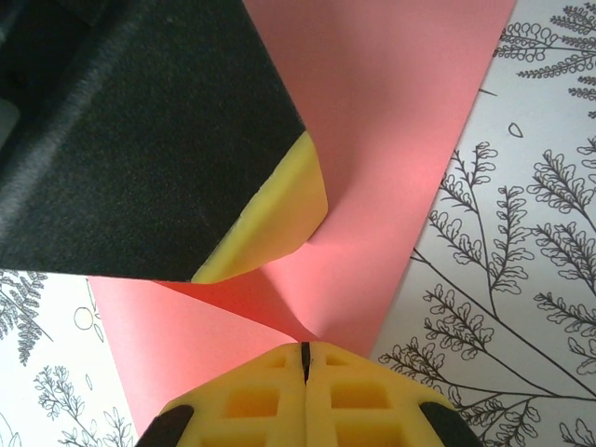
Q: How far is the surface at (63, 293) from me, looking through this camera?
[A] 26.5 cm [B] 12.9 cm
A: [B]
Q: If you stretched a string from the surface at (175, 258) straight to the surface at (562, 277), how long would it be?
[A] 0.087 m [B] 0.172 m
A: [A]
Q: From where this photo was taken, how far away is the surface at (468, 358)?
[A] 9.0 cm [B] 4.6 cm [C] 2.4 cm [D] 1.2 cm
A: [A]
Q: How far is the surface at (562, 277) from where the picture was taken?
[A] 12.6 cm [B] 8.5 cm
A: [B]
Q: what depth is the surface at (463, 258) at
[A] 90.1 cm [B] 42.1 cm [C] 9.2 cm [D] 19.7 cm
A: [C]
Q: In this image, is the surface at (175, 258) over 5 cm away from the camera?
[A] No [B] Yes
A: [B]
